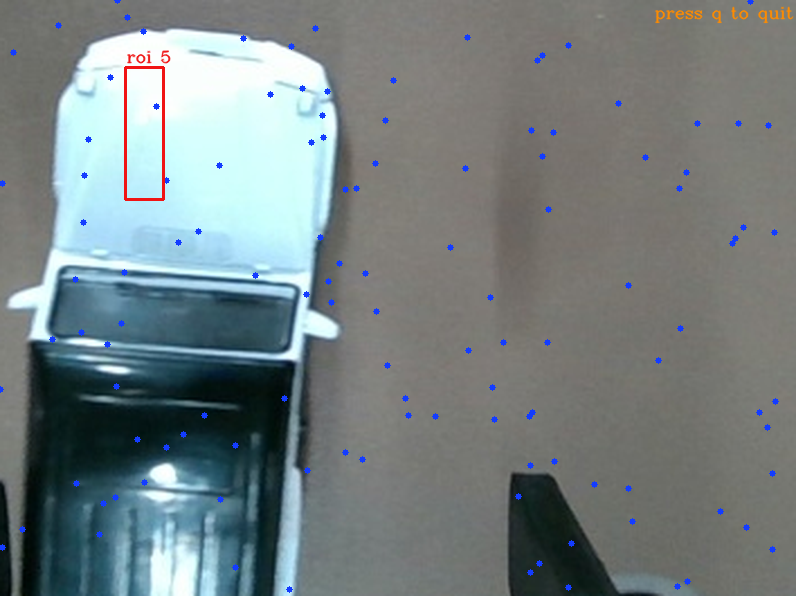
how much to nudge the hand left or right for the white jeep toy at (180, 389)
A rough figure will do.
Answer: 1 centimetre to the left.
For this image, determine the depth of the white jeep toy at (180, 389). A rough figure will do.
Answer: ~13 centimetres.
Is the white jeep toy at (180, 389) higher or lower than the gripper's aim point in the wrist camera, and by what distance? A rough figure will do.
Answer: 3 centimetres up.
